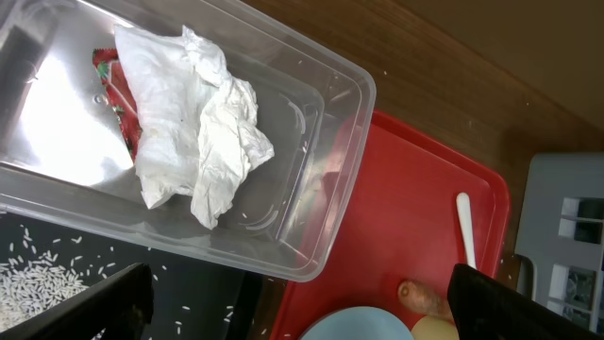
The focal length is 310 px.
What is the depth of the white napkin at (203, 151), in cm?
27.9
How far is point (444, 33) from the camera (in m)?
0.428
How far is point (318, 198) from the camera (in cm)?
28.7
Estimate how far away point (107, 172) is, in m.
0.279
